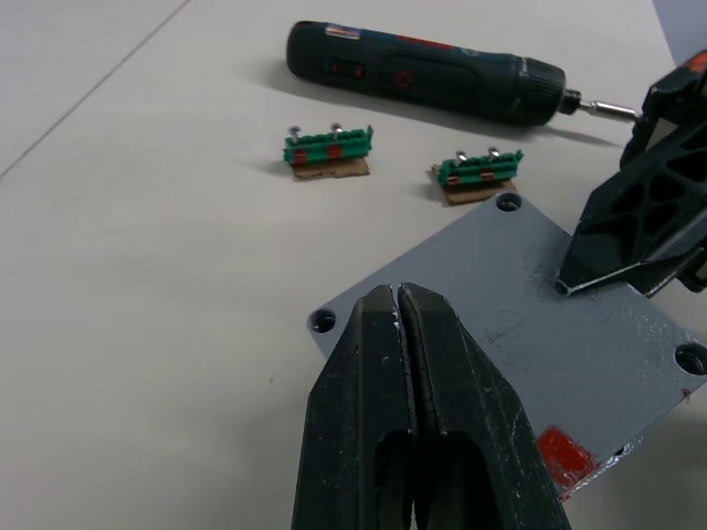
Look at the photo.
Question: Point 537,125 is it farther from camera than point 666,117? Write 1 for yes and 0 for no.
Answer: 1

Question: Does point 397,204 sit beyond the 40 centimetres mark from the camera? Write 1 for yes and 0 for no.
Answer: 0

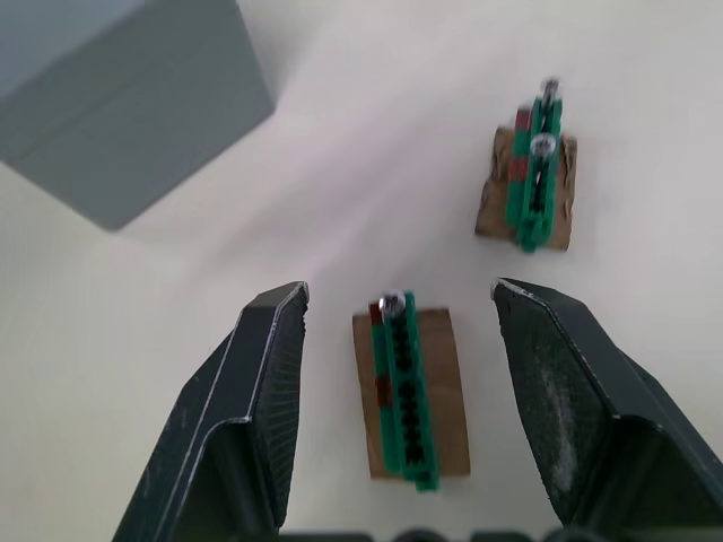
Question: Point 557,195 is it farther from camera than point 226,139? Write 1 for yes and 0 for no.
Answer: 0

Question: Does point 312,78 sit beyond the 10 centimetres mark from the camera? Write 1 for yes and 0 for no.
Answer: 1

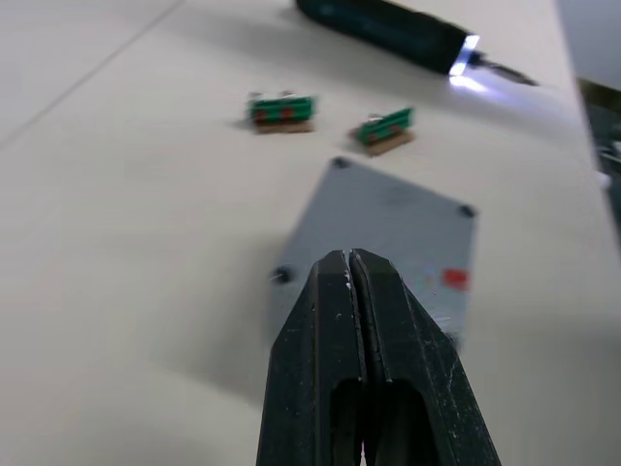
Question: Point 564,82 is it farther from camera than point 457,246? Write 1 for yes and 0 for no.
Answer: 1

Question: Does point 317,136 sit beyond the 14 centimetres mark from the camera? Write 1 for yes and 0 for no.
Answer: 1

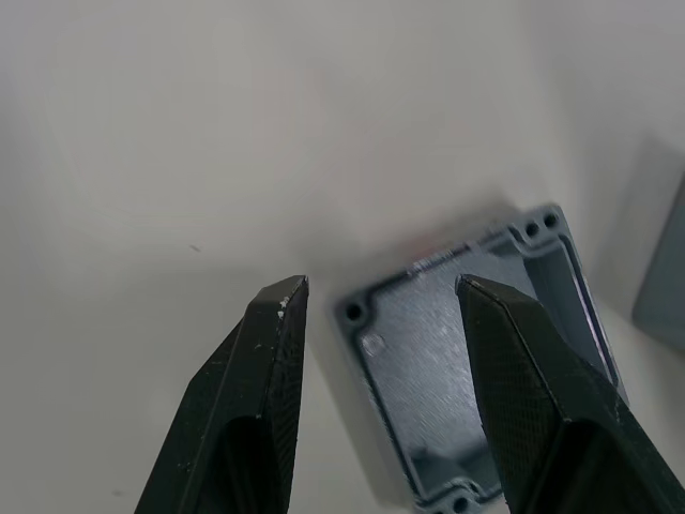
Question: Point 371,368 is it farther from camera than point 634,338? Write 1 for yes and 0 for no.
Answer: 0

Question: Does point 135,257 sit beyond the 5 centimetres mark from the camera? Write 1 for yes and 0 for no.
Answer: 1

